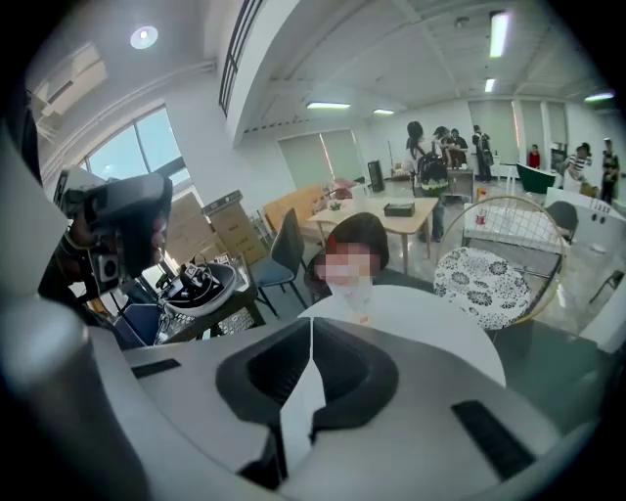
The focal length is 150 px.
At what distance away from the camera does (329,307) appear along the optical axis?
0.373 m

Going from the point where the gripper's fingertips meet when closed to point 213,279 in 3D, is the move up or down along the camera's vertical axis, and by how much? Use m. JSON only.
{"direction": "down", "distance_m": 0.117}

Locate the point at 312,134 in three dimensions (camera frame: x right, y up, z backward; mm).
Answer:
(-61, 3424, -3880)

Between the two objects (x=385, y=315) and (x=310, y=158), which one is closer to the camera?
(x=385, y=315)

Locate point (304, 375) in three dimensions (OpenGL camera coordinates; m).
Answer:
(-0.020, -0.263, -0.239)

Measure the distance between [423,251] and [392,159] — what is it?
4508 millimetres

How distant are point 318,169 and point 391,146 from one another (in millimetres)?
2804

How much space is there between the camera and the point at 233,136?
238.0 cm

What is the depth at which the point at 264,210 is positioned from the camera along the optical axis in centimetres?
353.3

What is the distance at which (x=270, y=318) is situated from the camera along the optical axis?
134.3 centimetres

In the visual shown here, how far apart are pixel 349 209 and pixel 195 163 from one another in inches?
137.98

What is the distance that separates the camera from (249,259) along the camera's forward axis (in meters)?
2.461

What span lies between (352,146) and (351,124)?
829 millimetres

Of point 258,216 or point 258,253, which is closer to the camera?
point 258,253

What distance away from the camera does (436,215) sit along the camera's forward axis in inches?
59.41

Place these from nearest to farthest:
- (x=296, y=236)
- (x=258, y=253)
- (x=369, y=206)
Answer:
(x=296, y=236), (x=369, y=206), (x=258, y=253)

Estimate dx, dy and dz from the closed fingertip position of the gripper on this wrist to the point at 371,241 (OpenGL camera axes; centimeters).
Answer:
(23.9, 7.1, -47.0)

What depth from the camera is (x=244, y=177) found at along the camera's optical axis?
3.192 m

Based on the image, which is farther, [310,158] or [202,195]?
[310,158]

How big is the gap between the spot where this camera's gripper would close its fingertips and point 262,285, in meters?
1.038

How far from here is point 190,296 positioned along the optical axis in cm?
52.0

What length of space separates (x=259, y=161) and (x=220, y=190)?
120.4 centimetres

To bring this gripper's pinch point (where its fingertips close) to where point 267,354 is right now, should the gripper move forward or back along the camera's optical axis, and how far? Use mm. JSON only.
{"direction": "back", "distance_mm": 37}

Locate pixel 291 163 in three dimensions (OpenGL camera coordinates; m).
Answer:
(-0.634, 2.302, -3.787)

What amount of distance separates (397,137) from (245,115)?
4.694 meters

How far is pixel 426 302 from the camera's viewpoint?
26.9 centimetres

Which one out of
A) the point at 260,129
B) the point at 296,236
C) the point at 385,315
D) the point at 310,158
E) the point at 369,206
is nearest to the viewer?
the point at 385,315
